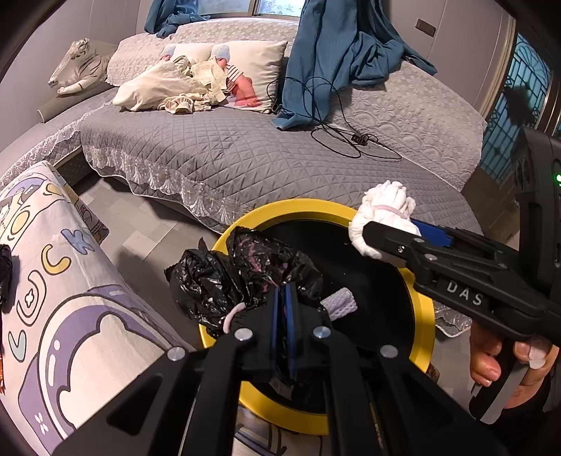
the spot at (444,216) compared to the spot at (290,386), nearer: The spot at (290,386).
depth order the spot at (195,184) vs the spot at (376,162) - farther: The spot at (376,162).
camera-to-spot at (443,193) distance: 70.9 centimeters.
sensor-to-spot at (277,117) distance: 75.7 centimeters.
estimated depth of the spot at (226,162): 52.7 centimeters.
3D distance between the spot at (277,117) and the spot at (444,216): 72.0 centimeters.
